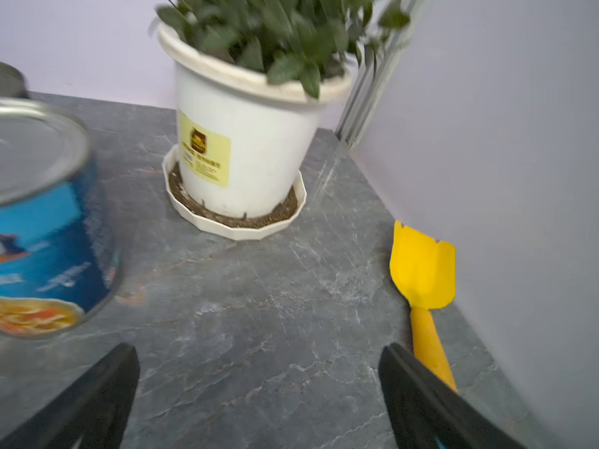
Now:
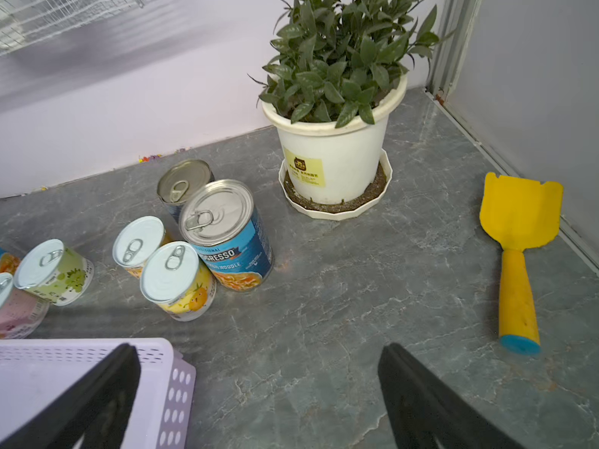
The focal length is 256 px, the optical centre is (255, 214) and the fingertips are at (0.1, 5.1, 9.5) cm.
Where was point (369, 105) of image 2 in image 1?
[318, 70]
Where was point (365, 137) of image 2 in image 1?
[295, 126]
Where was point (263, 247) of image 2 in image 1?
[95, 254]
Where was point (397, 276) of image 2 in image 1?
[302, 330]
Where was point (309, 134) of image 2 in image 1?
[225, 81]
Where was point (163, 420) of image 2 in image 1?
out of view
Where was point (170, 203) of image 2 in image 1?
out of view
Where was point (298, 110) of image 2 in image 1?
[215, 34]
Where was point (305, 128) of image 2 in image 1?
[221, 69]
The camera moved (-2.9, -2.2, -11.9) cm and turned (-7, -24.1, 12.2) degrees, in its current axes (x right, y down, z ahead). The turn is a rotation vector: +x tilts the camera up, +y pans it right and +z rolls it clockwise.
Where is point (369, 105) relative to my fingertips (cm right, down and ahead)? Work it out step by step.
Same point in image 1: (318, 70)
Lens distortion: small
Corrected for the turn = (318, 70) rotated by (7, 24.1, -12.2) degrees = (417, -38)
Disparity in y = -38 - 105 = -143 px
Pixels from centre = -38 - 214 = -252 px
Depth = (focal length · move down - pixels from centre · move ahead) / disparity = (256 · (-2.2) - (-252) · (-11.9)) / (-143) = (-563.2 - 2998.8) / (-143) = -3562 / (-143) = 24.9 cm
Right of the camera ≈ 11.0 cm
Down from the camera ≈ -9.8 cm
From the fingertips = (right, down, depth) - fingertips = (11.0, -9.8, 24.9) - (0.1, 5.1, 9.5) = (10.9, -14.9, 15.4) cm
Between the fingers? no
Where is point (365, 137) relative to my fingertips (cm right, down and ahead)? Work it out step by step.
Same point in image 1: (295, 126)
Lens distortion: small
Corrected for the turn = (295, 126) rotated by (7, 24.1, -12.2) degrees = (397, 50)
Disparity in y = 50 - 137 = -87 px
Pixels from centre = 50 - 214 = -164 px
Depth = (focal length · move down - pixels from centre · move ahead) / disparity = (256 · (-2.2) - (-164) · (-11.9)) / (-87) = (-563.2 - 1951.6) / (-87) = -2514.8 / (-87) = 28.9 cm
Right of the camera ≈ 12.4 cm
Down from the camera ≈ -8.1 cm
From the fingertips = (right, down, depth) - fingertips = (12.4, -8.1, 28.9) - (0.1, 5.1, 9.5) = (12.3, -13.2, 19.4) cm
Between the fingers? no
